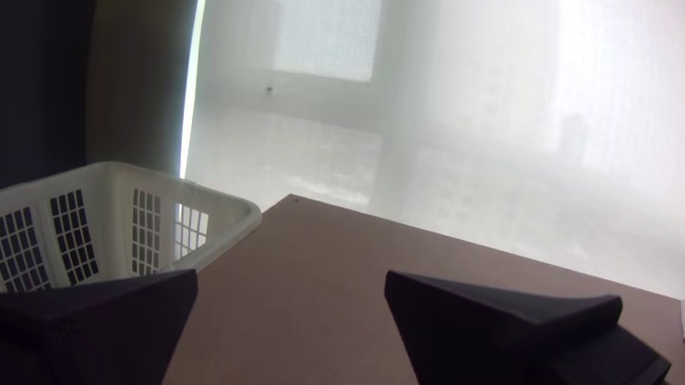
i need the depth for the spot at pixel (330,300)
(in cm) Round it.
Around 31 cm

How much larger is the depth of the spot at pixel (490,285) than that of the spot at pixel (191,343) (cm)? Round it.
Around 18 cm

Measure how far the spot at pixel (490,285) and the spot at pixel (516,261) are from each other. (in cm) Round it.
Around 14 cm

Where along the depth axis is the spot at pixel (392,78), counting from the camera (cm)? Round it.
Around 63 cm

